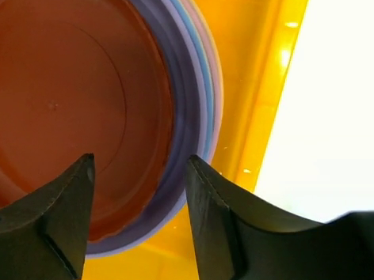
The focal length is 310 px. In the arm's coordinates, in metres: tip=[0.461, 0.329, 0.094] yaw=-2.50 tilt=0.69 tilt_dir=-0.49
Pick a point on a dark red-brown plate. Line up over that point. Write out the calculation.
Dark red-brown plate: at (45, 72)
Going straight down, the gripper lands at: (154, 144)
Offset right in the picture ≈ -0.077 m
Offset up in the picture ≈ 0.036 m
Picture right, in the arm's axes = (cos(yaw), sin(yaw)) = (cos(-2.50), sin(-2.50)) = (-0.801, -0.598)
Picture up, in the arm's axes = (-sin(yaw), cos(yaw)) = (0.598, -0.801)
Move = offset right × picture right + offset up × picture up = -0.077 × (-0.801, -0.598) + 0.036 × (0.598, -0.801) = (0.083, 0.017) m
New position = tip + move = (0.461, 0.329) + (0.083, 0.017) = (0.544, 0.346) m
Length of the move = √(0.083² + 0.017²) = 0.085 m
Lined up before the move (within 0.02 m)? 0.085 ≥ 0.02, so no
